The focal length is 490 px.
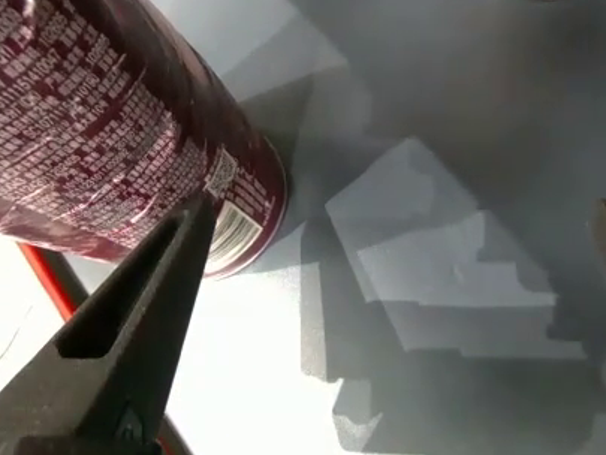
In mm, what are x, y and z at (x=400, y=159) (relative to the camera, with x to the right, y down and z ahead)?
(40, -28, 195)

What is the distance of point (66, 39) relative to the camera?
8.8 centimetres

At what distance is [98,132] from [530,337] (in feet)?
0.50

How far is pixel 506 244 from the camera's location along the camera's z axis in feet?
0.58

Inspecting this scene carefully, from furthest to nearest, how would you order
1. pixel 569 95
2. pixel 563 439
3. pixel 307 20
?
pixel 307 20
pixel 569 95
pixel 563 439

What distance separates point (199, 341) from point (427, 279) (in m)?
0.09

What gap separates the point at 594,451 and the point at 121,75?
18.2 cm

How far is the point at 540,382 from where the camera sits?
6.47 inches

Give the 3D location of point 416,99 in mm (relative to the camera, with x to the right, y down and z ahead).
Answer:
(48, -54, 200)

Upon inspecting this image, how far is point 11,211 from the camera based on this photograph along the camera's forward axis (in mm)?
109

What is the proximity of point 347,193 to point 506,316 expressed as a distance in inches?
3.05

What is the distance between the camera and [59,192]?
0.359 feet

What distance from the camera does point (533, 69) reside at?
0.19m

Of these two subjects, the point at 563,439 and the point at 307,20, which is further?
the point at 307,20

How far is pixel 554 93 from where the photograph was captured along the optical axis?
188 millimetres

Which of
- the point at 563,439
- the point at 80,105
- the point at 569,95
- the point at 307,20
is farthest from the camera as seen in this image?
the point at 307,20

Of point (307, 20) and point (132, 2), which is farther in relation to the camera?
point (307, 20)

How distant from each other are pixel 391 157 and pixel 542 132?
62 millimetres

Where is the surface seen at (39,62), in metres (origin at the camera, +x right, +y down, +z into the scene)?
(-0.042, -0.027, 0.086)

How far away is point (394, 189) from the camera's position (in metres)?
0.19

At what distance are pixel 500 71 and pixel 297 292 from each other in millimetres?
125

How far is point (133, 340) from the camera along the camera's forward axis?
8.5 centimetres
